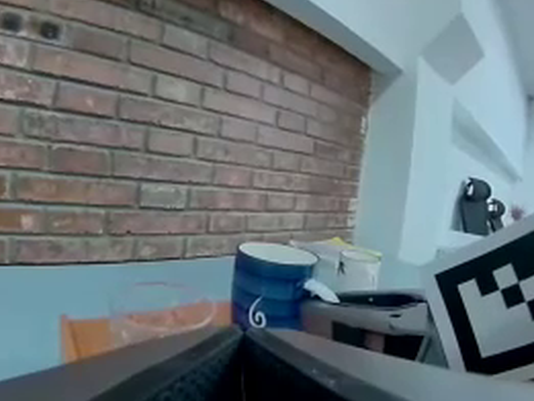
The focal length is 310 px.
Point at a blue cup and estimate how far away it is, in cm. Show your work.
Location: (273, 277)
Edge pixels: (232, 286), (305, 286)
Size in the image = 305 - 232 = 73 px
Real size ~ 6.1 cm
Depth = focal length * real size / size in the image = 310 * 6.1 / 73 = 25.9 cm
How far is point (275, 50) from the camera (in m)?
0.800
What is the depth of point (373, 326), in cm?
16.2
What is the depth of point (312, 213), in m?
0.962
